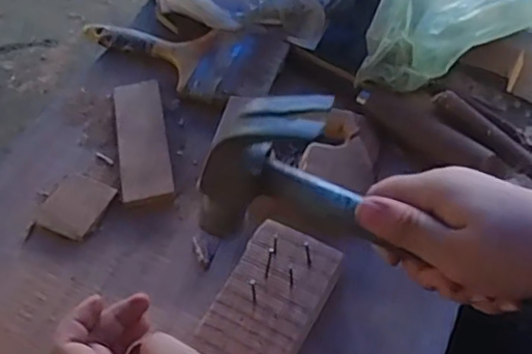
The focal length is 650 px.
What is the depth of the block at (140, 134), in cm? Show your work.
Edge pixels: (132, 84), (149, 202)
Physical size parallel to the image plane ≈ 10.5 cm
Size in pixels = sqrt((149 - 132)^2 + (202 - 84)^2) = 119 px
Distance from the camera = focal length * physical size / size in pixels = 650 * 10.5 / 119 = 57.4 cm
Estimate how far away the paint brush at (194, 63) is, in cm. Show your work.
Edge pixels: (86, 36), (288, 45)
Physical size parallel to the image plane ≈ 20.5 cm
Size in pixels = sqrt((288 - 86)^2 + (45 - 36)^2) = 202 px
Distance from the camera = focal length * physical size / size in pixels = 650 * 20.5 / 202 = 66.0 cm
